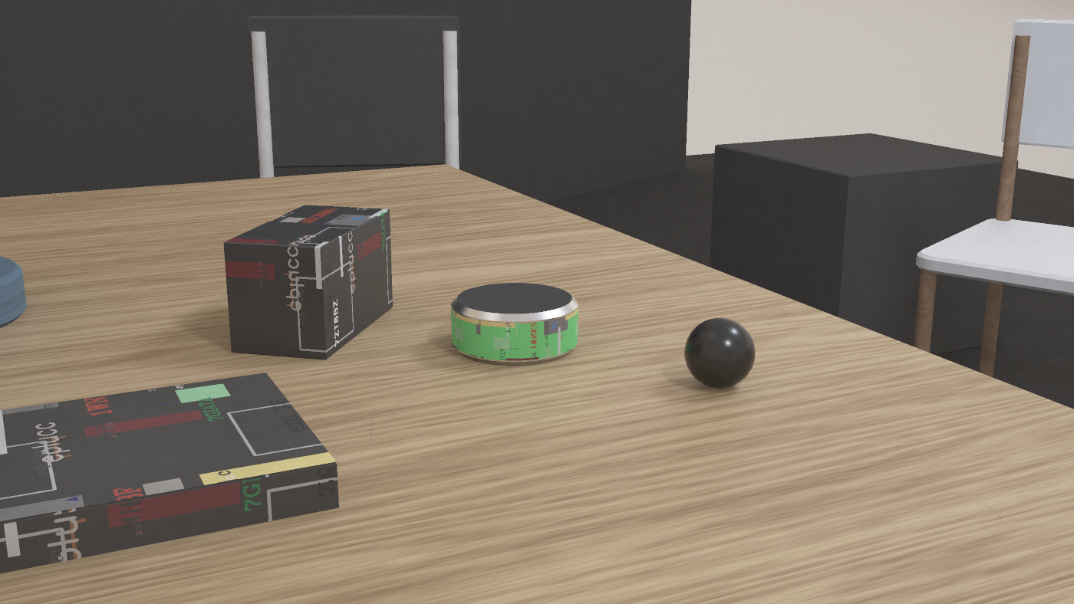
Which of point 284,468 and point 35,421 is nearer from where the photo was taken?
point 284,468

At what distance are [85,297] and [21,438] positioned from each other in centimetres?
35.7

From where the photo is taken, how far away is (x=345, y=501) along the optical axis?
57.2 centimetres

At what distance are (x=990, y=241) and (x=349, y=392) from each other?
1754mm

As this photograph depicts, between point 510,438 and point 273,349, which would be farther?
point 273,349

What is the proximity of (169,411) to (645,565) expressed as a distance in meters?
0.270

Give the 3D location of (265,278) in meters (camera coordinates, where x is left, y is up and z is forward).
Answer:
(0.176, 0.015, 0.770)

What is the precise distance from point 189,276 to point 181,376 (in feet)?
0.846

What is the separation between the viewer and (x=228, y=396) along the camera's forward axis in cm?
64.4

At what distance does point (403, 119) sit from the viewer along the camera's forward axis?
243.7 centimetres

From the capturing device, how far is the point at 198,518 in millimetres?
536

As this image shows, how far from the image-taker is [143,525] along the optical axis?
1.724 ft

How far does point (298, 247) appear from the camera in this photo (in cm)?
75.9

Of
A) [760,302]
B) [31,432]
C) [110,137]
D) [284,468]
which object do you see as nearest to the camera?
[284,468]

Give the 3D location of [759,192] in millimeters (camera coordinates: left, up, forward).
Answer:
(-571, 282, 3045)

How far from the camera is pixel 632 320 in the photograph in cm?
86.6

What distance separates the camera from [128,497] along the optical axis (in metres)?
0.521
